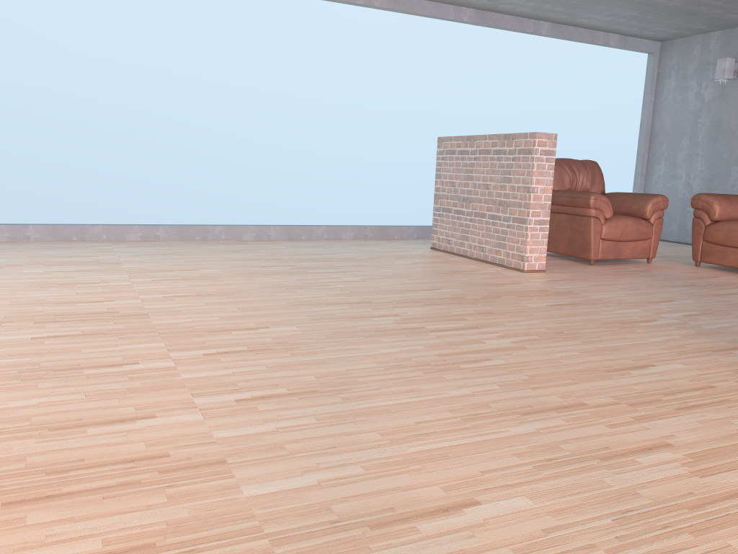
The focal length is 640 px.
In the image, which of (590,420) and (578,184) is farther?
(578,184)

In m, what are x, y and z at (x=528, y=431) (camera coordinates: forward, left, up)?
(1.85, -0.46, -0.45)

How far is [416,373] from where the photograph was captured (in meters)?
2.34

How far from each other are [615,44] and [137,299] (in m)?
6.72

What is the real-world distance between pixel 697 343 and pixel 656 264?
9.94 feet

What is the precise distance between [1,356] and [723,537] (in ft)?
7.58

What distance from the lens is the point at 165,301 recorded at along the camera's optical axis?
335 centimetres

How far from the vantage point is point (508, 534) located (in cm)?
132

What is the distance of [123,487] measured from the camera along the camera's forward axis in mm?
1436

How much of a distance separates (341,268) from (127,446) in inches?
123

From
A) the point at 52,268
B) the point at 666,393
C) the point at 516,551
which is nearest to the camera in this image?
the point at 516,551

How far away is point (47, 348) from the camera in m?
2.45

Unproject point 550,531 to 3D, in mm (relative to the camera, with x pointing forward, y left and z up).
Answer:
(1334, -380, -532)

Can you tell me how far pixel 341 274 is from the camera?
4.45m

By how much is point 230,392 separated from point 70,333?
101 centimetres

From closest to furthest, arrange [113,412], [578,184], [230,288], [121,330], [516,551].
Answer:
[516,551], [113,412], [121,330], [230,288], [578,184]

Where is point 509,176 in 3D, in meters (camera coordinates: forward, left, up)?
(5.05, -1.11, 0.79)

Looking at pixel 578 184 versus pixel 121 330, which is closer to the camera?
pixel 121 330

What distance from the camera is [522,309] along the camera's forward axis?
356 cm

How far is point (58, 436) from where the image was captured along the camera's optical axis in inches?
66.3

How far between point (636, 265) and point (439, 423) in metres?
4.39

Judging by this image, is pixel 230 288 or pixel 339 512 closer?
pixel 339 512

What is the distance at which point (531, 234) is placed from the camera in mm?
4877
